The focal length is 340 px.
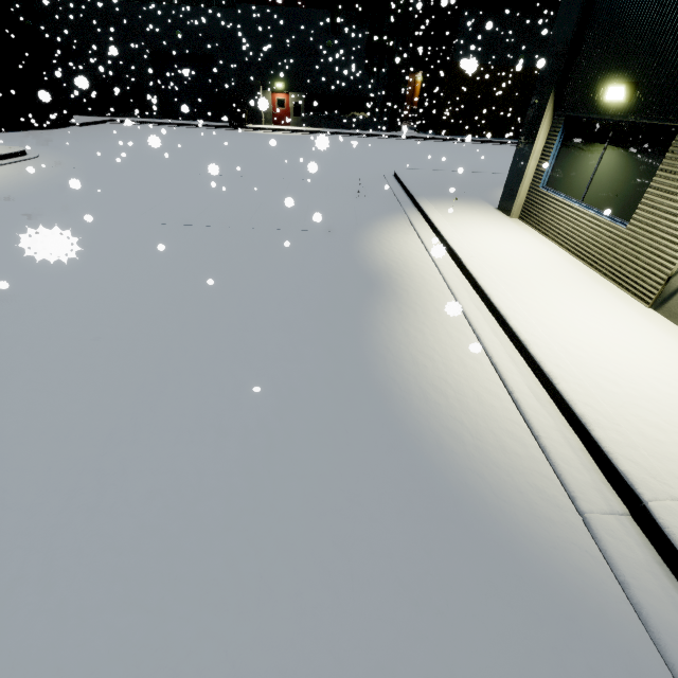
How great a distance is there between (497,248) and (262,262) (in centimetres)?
498

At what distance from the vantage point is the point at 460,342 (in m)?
4.82

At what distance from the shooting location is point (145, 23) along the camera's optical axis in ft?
83.3

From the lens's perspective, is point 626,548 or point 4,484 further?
point 4,484

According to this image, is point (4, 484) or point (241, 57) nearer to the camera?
point (4, 484)

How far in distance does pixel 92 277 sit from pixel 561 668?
7.50m

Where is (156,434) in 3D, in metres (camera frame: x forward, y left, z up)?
(3.31, 1.78, -0.94)

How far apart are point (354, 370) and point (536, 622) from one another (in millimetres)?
2715

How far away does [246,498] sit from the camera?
2.85m

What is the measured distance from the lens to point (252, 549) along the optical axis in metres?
2.54

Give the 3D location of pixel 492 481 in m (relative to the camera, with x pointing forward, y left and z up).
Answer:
(3.08, -1.39, -1.29)

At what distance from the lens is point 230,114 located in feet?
88.3

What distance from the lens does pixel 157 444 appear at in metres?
3.22

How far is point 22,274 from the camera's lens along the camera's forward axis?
19.1 ft

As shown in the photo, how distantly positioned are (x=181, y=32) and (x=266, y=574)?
1415 inches

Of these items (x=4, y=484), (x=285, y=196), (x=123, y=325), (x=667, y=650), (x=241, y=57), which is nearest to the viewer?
(x=667, y=650)

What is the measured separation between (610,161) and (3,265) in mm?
11339

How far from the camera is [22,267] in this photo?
19.9 ft

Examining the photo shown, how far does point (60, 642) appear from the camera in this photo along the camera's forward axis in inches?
81.6

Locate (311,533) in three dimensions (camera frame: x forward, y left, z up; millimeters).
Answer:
(2645, 211, -1516)

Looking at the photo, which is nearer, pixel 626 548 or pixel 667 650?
pixel 667 650

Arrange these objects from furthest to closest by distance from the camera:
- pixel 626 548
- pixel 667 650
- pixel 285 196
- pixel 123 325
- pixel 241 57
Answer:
pixel 241 57
pixel 285 196
pixel 123 325
pixel 626 548
pixel 667 650

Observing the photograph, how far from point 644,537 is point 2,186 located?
16.0 m
